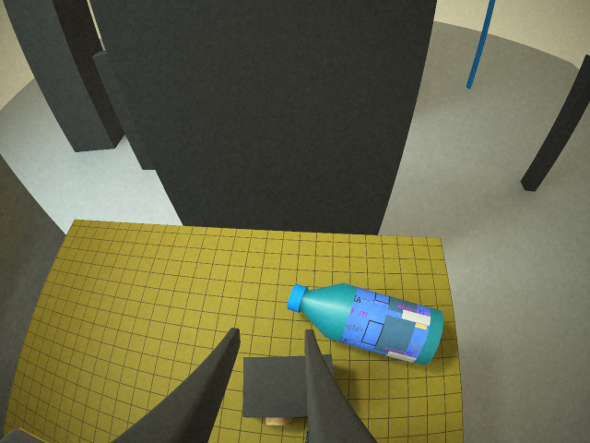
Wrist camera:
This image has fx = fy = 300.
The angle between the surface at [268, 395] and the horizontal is 0 degrees.
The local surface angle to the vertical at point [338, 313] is 66 degrees.
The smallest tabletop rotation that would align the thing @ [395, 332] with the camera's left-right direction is 21 degrees.
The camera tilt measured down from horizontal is 53 degrees.
